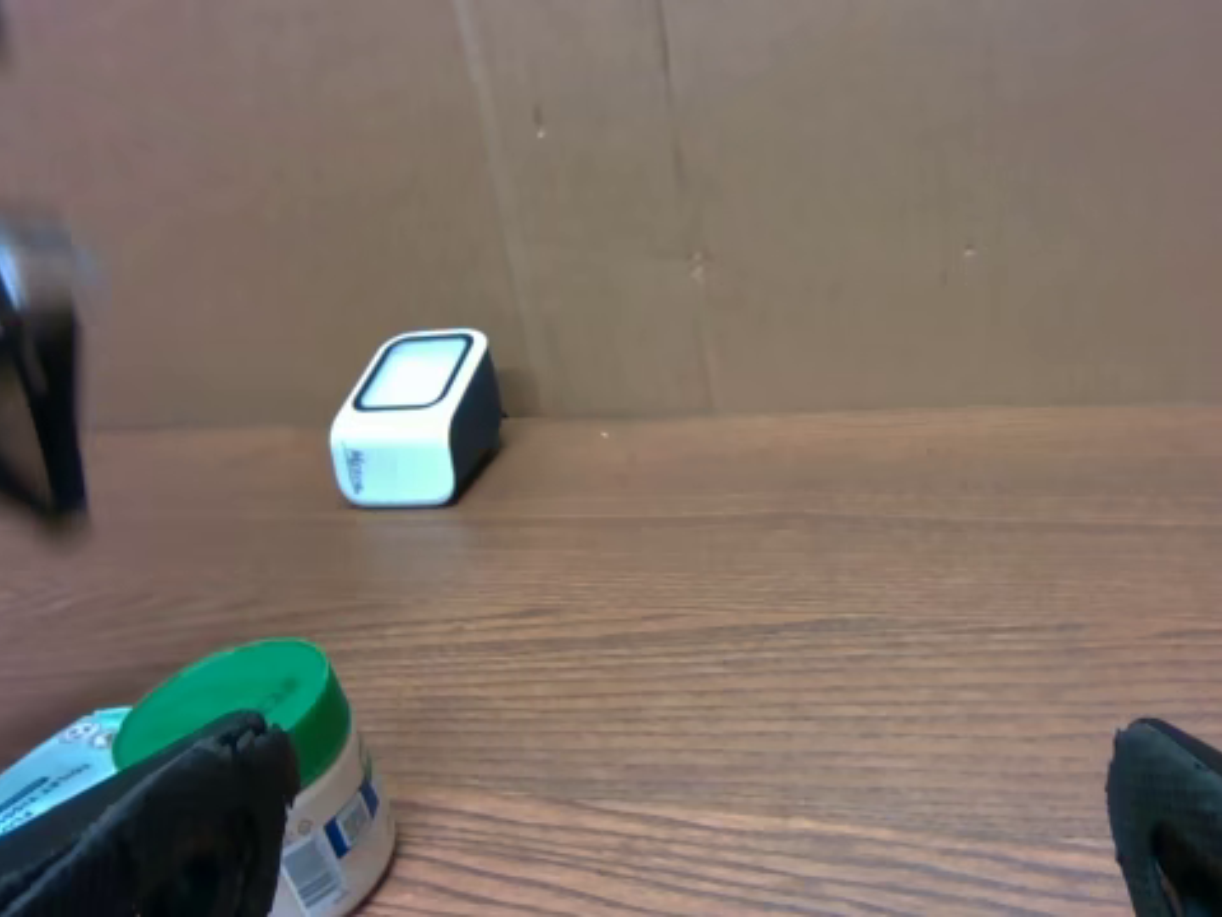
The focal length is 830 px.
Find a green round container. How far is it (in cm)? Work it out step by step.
Location: (268, 676)
Opposite edges: (146, 698), (348, 718)
Size in the image = sqrt((348 - 146)^2 + (718 - 698)^2) = 203 px
Physical size ≈ 6.8 cm
Depth = focal length * physical size / size in the image = 830 * 6.8 / 203 = 27.8 cm
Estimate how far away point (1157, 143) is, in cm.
51.1
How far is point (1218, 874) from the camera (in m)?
0.076
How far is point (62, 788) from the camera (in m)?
0.322
